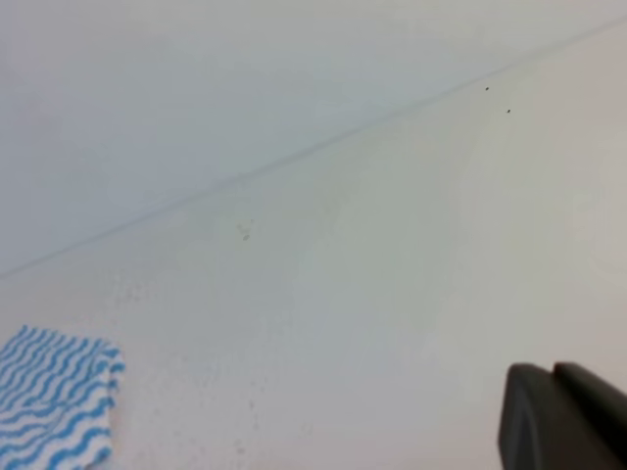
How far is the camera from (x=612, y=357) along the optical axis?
30.9 cm

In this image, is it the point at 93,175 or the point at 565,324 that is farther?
the point at 93,175

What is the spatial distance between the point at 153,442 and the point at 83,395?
2.47 inches

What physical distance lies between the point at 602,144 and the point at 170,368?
354mm

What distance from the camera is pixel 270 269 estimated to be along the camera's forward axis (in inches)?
18.06

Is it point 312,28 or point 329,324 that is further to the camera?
point 312,28

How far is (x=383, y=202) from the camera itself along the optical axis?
1.573 feet

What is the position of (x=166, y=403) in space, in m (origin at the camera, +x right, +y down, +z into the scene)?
(-0.088, 0.097, 0.385)

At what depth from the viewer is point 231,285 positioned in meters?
0.461

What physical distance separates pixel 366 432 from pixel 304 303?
118mm

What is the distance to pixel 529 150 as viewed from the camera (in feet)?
1.545

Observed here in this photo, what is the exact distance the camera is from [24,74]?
1.691 ft

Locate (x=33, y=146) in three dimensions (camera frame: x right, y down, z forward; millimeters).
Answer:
(-248, -98, 554)

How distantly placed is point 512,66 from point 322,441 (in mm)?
433

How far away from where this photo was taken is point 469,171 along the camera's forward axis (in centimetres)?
47.4

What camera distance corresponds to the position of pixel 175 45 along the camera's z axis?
0.529 m

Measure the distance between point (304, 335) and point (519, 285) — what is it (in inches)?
5.44

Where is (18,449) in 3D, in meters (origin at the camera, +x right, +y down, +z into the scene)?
(-0.168, 0.117, 0.355)

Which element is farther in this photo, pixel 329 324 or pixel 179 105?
pixel 179 105

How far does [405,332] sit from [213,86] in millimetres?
315

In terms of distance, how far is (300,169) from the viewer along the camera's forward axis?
1.870 feet
